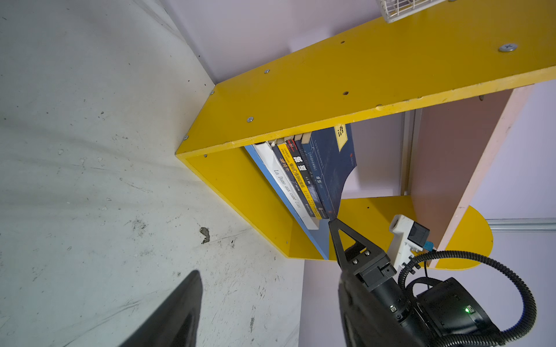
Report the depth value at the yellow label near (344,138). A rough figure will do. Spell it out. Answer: thirty-five centimetres
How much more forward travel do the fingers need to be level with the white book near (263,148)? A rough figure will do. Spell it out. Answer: nineteen centimetres
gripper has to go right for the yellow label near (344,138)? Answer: yes
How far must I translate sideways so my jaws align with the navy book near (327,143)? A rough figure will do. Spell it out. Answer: eight centimetres to the right
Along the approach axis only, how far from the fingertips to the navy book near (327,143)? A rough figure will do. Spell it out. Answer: twenty-one centimetres
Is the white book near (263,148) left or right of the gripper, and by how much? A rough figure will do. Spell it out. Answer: one centimetre to the left
